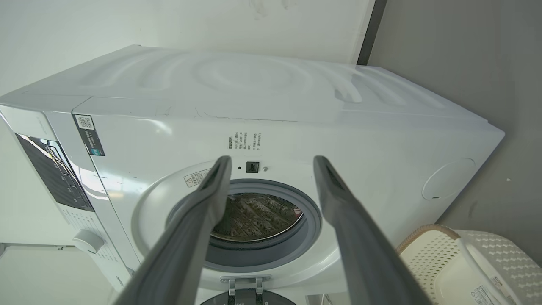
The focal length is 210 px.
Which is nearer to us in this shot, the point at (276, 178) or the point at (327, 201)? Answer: point at (327, 201)
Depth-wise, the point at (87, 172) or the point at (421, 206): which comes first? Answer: point at (87, 172)
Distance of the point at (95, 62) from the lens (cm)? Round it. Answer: 44
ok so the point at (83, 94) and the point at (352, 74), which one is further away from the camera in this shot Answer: point at (352, 74)
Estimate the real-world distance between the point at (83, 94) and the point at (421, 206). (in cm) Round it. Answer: 67
